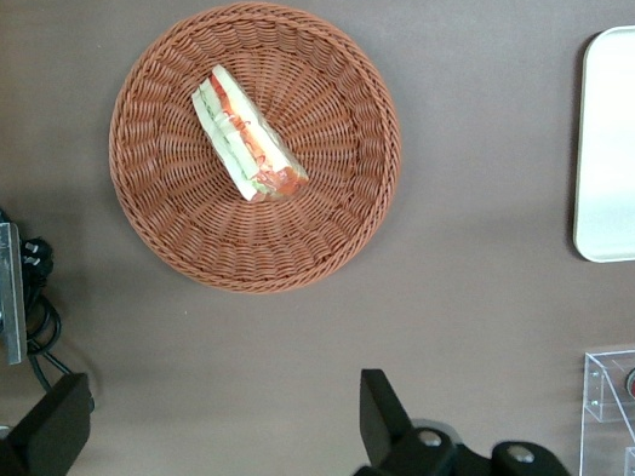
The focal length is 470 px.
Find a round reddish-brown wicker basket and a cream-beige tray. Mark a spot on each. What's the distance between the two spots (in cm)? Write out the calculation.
Round reddish-brown wicker basket: pixel (155, 210), depth ≈ 50.3 cm
Cream-beige tray: pixel (629, 138), depth ≈ 52.6 cm
Offset across the image ≈ 53.2 cm
Depth offset = 52.6 − 50.3 = 2.3 cm
Straight-line distance = √(offset across the image² + depth offset²) = √(53.2² + 2.3²) = 53.2 cm
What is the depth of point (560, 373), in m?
0.58
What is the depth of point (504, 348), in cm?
57.7
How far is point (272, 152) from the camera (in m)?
0.41
